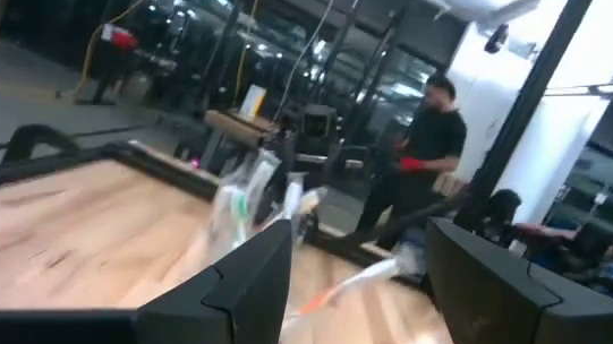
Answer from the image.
<question>Next, the distance between the surface at (568, 85) and the surface at (504, 45).
A: 1.1 m
B: 2.4 m</question>
<answer>A</answer>
<question>I want to know how far the surface at (592, 252) is from the camera.
A: 0.4 m
B: 0.7 m</question>
<answer>B</answer>
<question>I'd like to know the distance between the surface at (530, 293) and the surface at (178, 135).
A: 2.6 m
B: 4.7 m
C: 8.4 m</question>
<answer>B</answer>
<question>Estimate the distance that separates the surface at (262, 57) and the surface at (95, 239).
A: 2.3 m
B: 4.4 m</question>
<answer>B</answer>
<question>depth of the surface at (95, 239)
A: 0.5 m
B: 0.7 m</question>
<answer>A</answer>
<question>Need to know how much deeper the surface at (504, 45) is than the surface at (568, 85).
A: 3.5 m
B: 0.4 m
C: 1.7 m
D: 0.9 m</question>
<answer>D</answer>
<question>I'd like the distance from the camera to the surface at (262, 57).
A: 0.6 m
B: 4.6 m
C: 1.1 m
D: 2.3 m</question>
<answer>B</answer>
<question>how far away is the surface at (178, 135) from the camera in this shot
A: 9.7 m
B: 4.4 m</question>
<answer>B</answer>
